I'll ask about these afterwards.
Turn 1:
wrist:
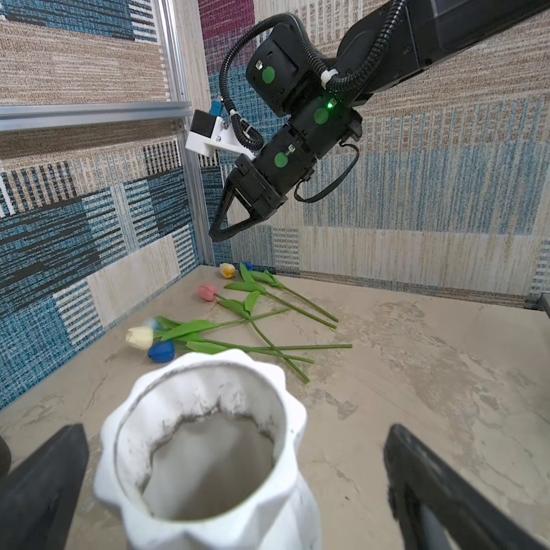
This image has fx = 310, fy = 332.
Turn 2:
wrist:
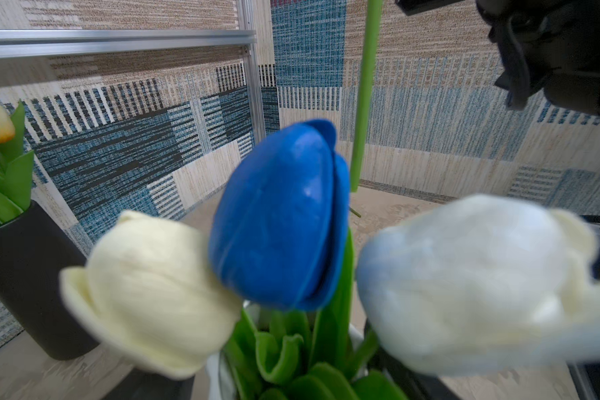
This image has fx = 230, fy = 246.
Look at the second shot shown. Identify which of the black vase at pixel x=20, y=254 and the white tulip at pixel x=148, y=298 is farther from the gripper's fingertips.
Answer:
the black vase
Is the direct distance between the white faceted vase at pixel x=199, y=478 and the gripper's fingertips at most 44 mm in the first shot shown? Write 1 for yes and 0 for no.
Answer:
0
